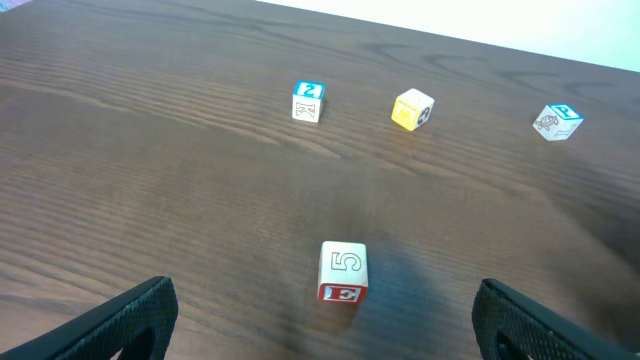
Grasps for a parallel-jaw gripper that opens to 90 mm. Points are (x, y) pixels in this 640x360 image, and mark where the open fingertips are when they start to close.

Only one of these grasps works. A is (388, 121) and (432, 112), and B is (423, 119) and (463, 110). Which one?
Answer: A

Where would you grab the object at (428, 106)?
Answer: [[381, 119], [439, 115]]

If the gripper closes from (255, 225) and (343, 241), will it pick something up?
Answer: No

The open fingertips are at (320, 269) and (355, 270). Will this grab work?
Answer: No

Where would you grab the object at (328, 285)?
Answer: [[301, 277], [375, 281]]

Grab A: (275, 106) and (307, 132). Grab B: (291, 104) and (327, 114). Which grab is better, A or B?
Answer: B

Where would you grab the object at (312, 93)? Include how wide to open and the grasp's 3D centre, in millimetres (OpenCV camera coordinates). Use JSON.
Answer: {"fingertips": [[278, 108], [336, 111]], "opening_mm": 63, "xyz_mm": [-16, -76, 351]}

